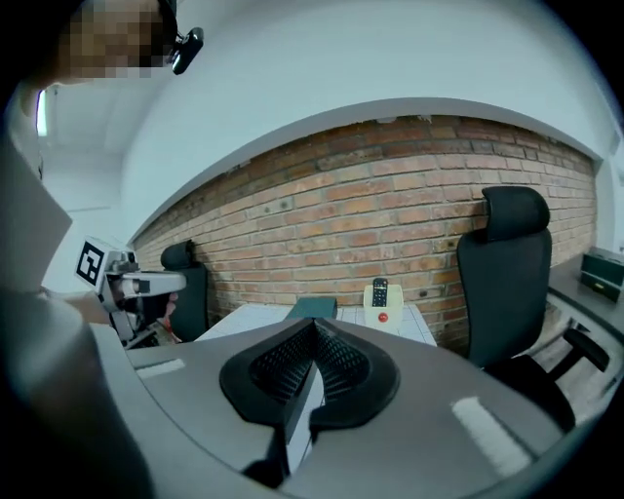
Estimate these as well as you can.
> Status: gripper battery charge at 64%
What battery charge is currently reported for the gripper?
64%
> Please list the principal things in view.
Gripper, table, remote control, black chairs, brick wall
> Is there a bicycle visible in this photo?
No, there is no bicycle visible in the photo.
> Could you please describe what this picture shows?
The picture shows a wide-angle view past a dark gripper toward a table with a few items on it, with black office chairs and a brick wall behind.
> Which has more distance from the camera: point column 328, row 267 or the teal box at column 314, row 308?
Point column 328, row 267
